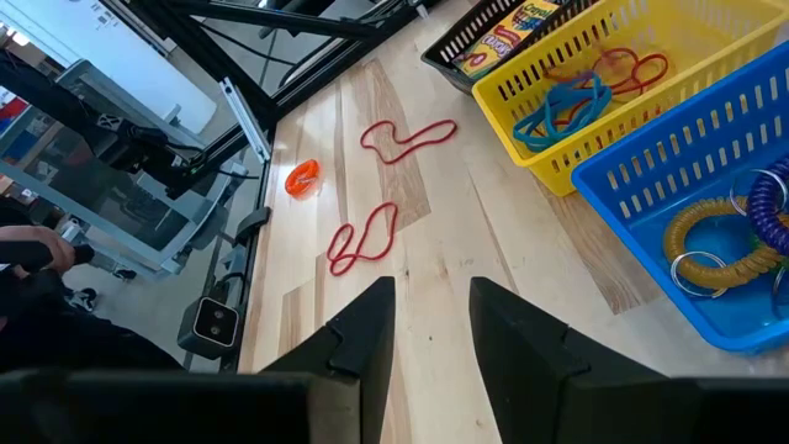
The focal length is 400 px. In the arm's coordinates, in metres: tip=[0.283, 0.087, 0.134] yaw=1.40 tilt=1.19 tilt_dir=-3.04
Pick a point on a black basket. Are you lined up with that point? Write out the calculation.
Black basket: pixel (481, 24)
Spot straight below the gripper: (584, 428)
Gap right in the image ≈ 0.026 m, after correcting for the viewing angle (in raw pixels, the point is left of the landing spot)
Gap up in the image ≈ 0.367 m
Image right, in the arm's axes = (cos(yaw), sin(yaw)) = (cos(1.40), sin(1.40)) = (0.170, 0.985)
Image up, in the arm's axes = (-sin(yaw), cos(yaw)) = (-0.985, 0.170)
Move = gap right × image right + gap up × image up = 0.026 × (0.170, 0.985) + 0.367 × (-0.985, 0.170) = (-0.357, 0.088) m
Goal = tip + move = (0.283, 0.087) + (-0.357, 0.088) = (-0.074, 0.175) m
Length of the move = √((-0.357)² + 0.088²) = 0.368 m
Lined up (within 0.02 m)? 0.368 ≥ 0.02, so no
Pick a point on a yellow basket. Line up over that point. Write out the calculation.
Yellow basket: pixel (710, 35)
Spot straight below the gripper: (584, 428)
Gap right in the image ≈ 0.152 m
Gap up in the image ≈ 0.203 m
Image right, in the arm's axes = (cos(yaw), sin(yaw)) = (cos(1.40), sin(1.40)) = (0.170, 0.985)
Image up, in the arm's axes = (-sin(yaw), cos(yaw)) = (-0.985, 0.170)
Move = gap right × image right + gap up × image up = 0.152 × (0.170, 0.985) + 0.203 × (-0.985, 0.170) = (-0.174, 0.184) m
Goal = tip + move = (0.283, 0.087) + (-0.174, 0.184) = (0.109, 0.271) m
Length of the move = √((-0.174)² + 0.184²) = 0.253 m
Lined up before the move (within 0.02 m)? 0.253 ≥ 0.02, so no
